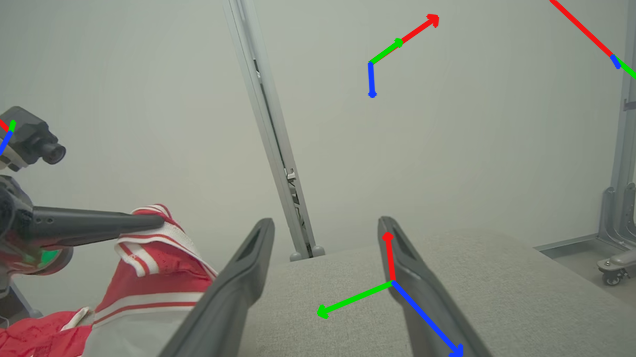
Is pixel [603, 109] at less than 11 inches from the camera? No.
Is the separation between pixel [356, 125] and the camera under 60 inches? Yes.
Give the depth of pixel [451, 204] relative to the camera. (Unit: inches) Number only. 29.5
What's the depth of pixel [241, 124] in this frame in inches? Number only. 28.0
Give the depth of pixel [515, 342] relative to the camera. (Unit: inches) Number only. 8.8
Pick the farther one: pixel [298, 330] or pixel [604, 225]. pixel [604, 225]
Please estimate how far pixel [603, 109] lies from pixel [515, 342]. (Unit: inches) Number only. 33.1
